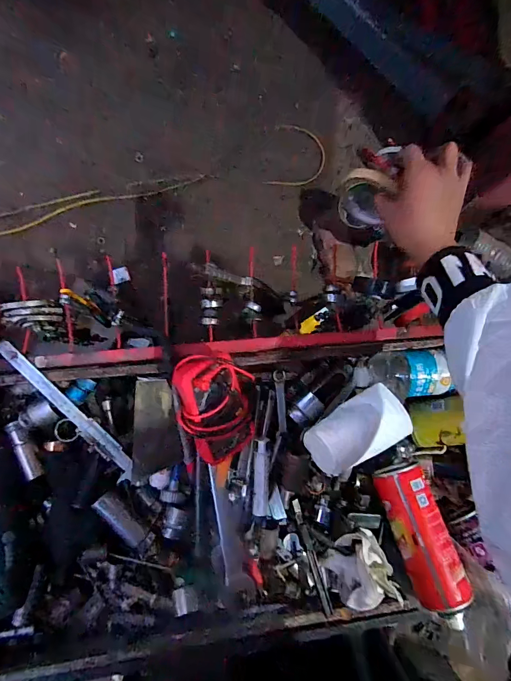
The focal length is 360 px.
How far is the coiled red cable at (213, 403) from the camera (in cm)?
43.3
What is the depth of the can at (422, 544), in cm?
45.2
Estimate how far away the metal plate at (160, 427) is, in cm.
44.3
